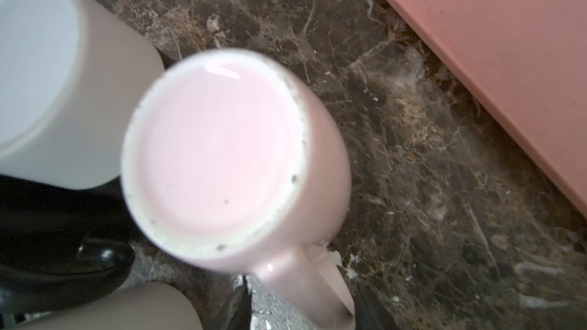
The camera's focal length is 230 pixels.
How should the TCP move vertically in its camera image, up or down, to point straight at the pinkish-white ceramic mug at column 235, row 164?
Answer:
Up
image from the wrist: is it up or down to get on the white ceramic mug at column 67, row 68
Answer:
Up
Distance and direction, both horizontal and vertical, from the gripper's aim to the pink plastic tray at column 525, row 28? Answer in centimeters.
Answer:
15.1 cm to the right; 9.6 cm up
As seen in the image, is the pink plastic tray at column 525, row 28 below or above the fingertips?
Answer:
Above
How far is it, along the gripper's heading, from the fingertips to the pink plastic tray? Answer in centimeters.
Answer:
Approximately 11.1 cm
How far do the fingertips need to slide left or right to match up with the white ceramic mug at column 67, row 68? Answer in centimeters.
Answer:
7.3 cm to the left
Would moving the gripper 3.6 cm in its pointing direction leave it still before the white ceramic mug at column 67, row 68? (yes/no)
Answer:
No
